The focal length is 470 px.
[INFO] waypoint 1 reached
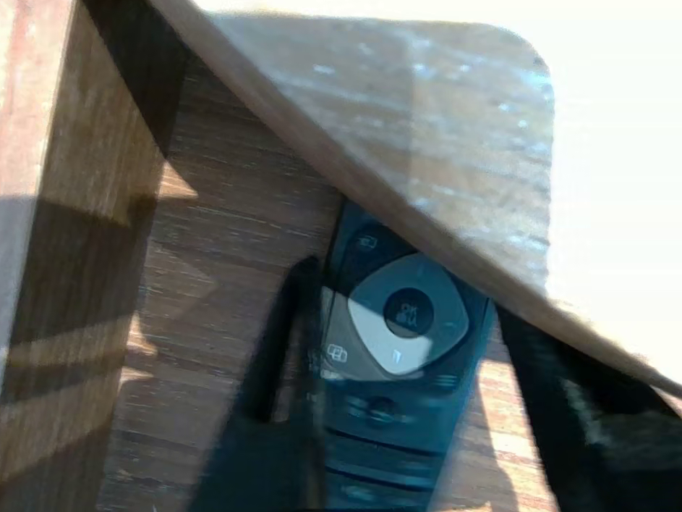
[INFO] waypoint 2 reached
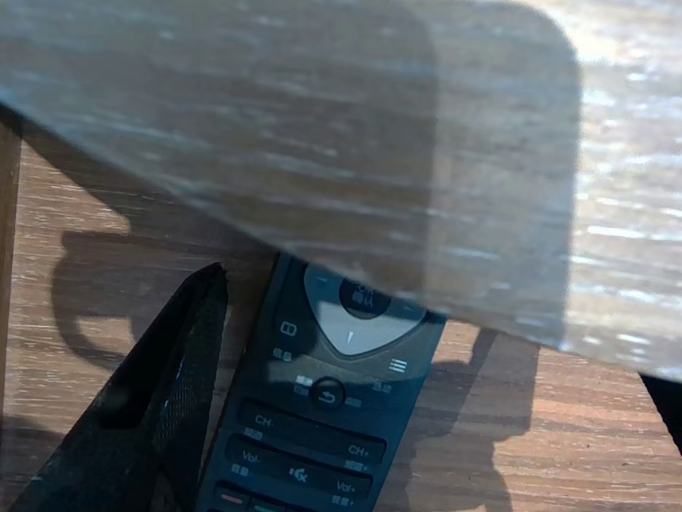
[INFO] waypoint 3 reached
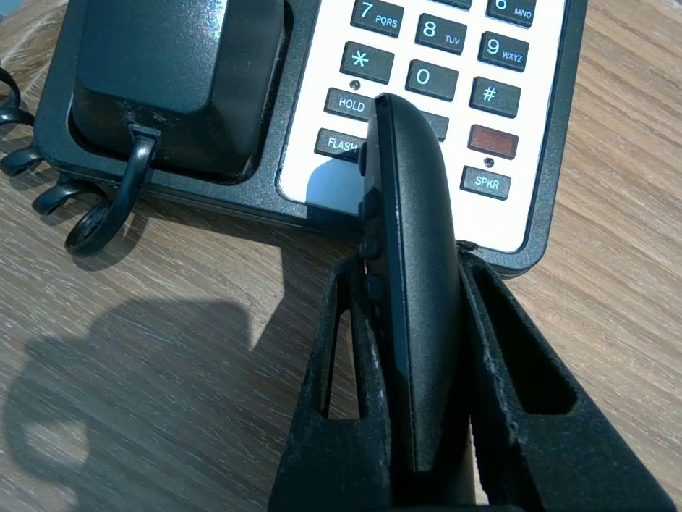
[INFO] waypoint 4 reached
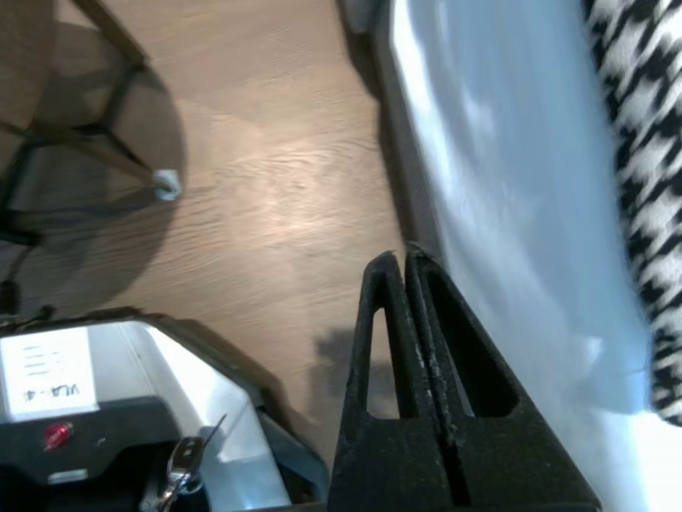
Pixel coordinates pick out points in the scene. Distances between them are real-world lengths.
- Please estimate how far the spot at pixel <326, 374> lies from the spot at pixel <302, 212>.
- 0.298m
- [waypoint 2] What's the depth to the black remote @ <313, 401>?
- 0.122m
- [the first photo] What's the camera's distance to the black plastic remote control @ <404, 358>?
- 0.111m
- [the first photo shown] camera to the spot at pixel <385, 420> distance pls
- 0.116m
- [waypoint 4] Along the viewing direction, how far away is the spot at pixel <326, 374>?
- 0.844m
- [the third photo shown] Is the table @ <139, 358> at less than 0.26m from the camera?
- yes
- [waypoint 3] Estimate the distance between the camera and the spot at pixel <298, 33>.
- 0.144m
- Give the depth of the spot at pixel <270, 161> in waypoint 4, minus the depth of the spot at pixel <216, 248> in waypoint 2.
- 0.722m
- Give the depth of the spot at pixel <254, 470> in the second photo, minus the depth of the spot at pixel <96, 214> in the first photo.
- 0.025m
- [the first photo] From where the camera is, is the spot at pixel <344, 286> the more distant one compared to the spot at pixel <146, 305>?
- no
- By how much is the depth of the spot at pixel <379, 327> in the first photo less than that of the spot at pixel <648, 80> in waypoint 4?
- 0.103m
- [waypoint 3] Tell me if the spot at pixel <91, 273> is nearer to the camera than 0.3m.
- yes
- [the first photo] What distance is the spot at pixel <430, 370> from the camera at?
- 0.112m
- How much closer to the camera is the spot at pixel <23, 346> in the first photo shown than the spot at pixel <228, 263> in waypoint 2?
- 0.058m
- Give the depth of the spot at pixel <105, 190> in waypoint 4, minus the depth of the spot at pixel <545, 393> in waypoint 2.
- 0.680m
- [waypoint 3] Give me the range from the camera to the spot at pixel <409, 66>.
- 0.146m
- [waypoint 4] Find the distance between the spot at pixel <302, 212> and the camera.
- 0.860m
